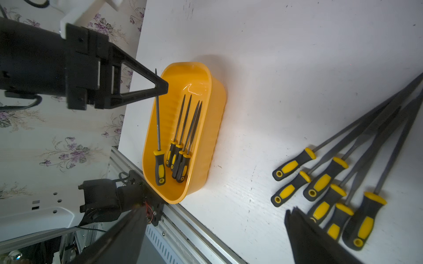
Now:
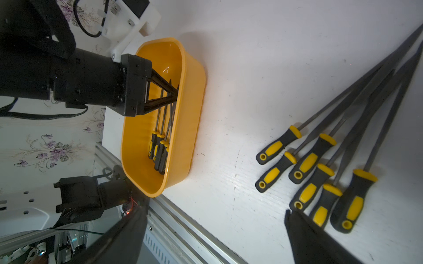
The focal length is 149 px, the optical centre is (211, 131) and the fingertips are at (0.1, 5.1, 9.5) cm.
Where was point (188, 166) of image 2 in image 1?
[205, 176]
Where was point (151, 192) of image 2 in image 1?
[171, 199]
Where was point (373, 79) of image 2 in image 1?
[382, 112]
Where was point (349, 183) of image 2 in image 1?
[360, 204]
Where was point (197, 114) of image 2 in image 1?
[216, 129]
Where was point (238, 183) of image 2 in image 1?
[253, 196]
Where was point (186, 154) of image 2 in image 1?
[205, 165]
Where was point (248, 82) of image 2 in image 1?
[266, 104]
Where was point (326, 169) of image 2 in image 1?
[338, 189]
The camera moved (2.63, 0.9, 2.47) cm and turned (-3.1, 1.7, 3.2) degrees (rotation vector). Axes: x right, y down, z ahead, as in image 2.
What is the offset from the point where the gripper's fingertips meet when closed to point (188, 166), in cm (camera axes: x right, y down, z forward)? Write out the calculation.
In image 1: (205, 176)
Lens distortion: small
Corrected for the turn = (205, 176) rotated by (3.1, -1.7, -3.2) degrees = (203, 168)
Disparity in x = 203 − 188 = 15 px
Pixels from centre = 203 − 211 = -8 px
Depth = (focal length × move right − pixels from centre × move ahead) / disparity = (149 × 2.63 − (-8) × 2.47) / 15 = (391.87 − (-19.76)) / 15 = 411.63 / 15 = 27.4 cm
Right of the camera ≈ -4.4 cm
Down from the camera ≈ 6.1 cm
Offset = (right, down, depth) − fingertips = (-4.4, 6.1, 27.4) − (0.1, 5.1, 9.5) = (-4.5, 1.0, 17.9) cm
If I closed now, would that point be between the fingertips? no
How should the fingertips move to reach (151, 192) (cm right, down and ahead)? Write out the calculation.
In image 1: (171, 199)
Lens distortion: small
Corrected for the turn = (171, 199) rotated by (3.1, -1.7, -3.2) degrees = (171, 192)
Disparity in x = 171 − 151 = 20 px
Pixels from centre = 171 − 211 = -40 px
Depth = (focal length × move right − pixels from centre × move ahead) / disparity = (149 × 2.63 − (-40) × 2.47) / 20 = (391.87 − (-98.8)) / 20 = 490.67 / 20 = 24.5 cm
Right of the camera ≈ -10.1 cm
Down from the camera ≈ 9.5 cm
Offset = (right, down, depth) − fingertips = (-10.1, 9.5, 24.5) − (0.1, 5.1, 9.5) = (-10.2, 4.4, 15.0) cm
If I closed now, would that point be between the fingertips? no
